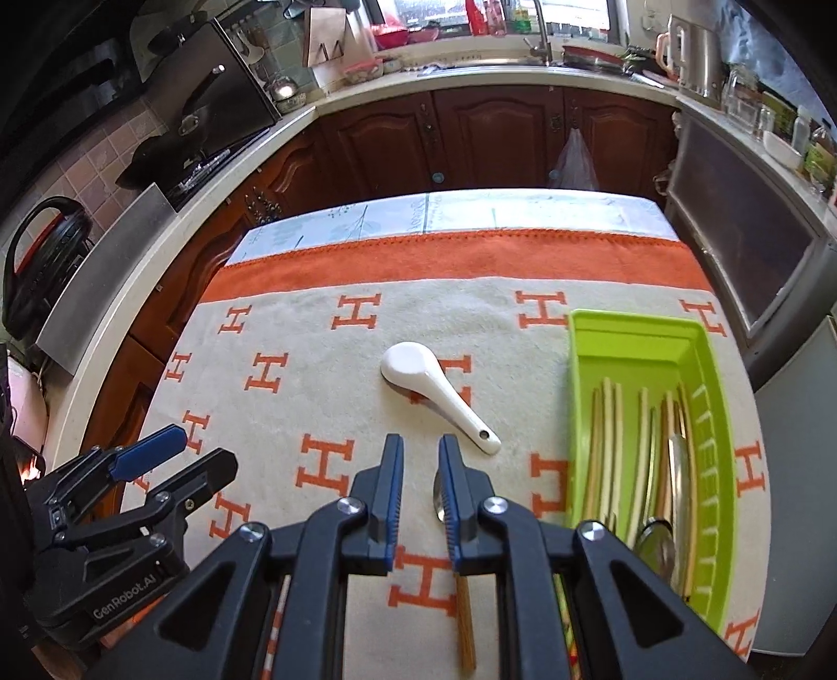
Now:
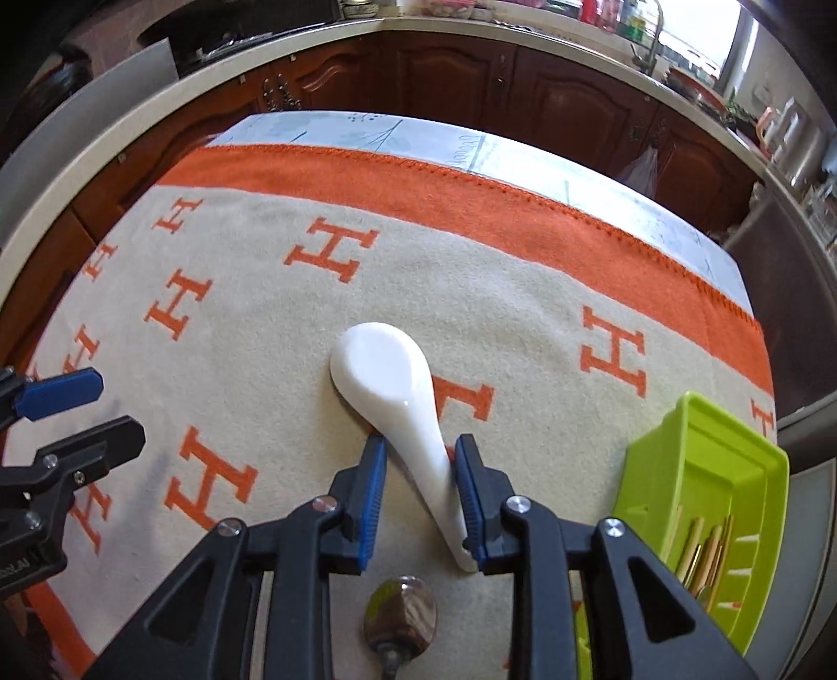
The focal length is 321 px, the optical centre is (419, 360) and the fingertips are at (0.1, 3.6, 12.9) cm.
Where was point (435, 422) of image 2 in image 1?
[445, 380]
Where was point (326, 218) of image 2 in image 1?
[346, 295]
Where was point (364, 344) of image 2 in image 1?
[396, 355]
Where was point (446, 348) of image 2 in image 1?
[438, 343]
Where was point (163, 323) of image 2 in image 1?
[261, 386]
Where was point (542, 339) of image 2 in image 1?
[492, 320]
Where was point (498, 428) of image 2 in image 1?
[478, 373]
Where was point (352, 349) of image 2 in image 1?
[391, 360]
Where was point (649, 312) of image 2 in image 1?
[566, 275]
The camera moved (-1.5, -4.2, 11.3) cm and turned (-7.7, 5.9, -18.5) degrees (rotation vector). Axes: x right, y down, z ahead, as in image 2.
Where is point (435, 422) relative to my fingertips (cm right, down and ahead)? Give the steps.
Same point in image 1: (445, 380)
Lens distortion: small
Without the rotation = (445, 380) rotated by (7.7, -5.9, 18.5) degrees = (412, 339)
Disparity in y = 339 - 422 = -83 px
Pixels from centre = 339 - 360 = -21 px
Depth = (focal length * move down - pixels from centre * move ahead) / disparity = (321 * (-4.2) - (-21) * 11.3) / (-83) = (-1348.2 - (-237.3)) / (-83) = -1110.9 / (-83) = 13.4 cm
Right of the camera = (x - centre x) * depth / focal length = (435 - 419) * 13.4 / 321 = 0.7 cm
Down from the camera = (y - centre y) * depth / focal length = (422 - 360) * 13.4 / 321 = 2.6 cm
Offset = (right, down, depth) - fingertips = (0.7, 2.6, 13.4) - (0.1, 3.6, 12.9) = (0.6, -1.0, 0.5) cm
Between the fingers? maybe
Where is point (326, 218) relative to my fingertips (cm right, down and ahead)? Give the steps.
Same point in image 1: (346, 295)
Lens distortion: too large to triangulate
Depth by eye: about 19.1 cm
Right of the camera: about -6.2 cm
Down from the camera: about -9.4 cm
Offset = (right, down, depth) - fingertips = (-6.2, -9.4, 19.1) - (0.1, 3.6, 12.9) = (-6.3, -13.0, 6.2) cm
Between the fingers? no
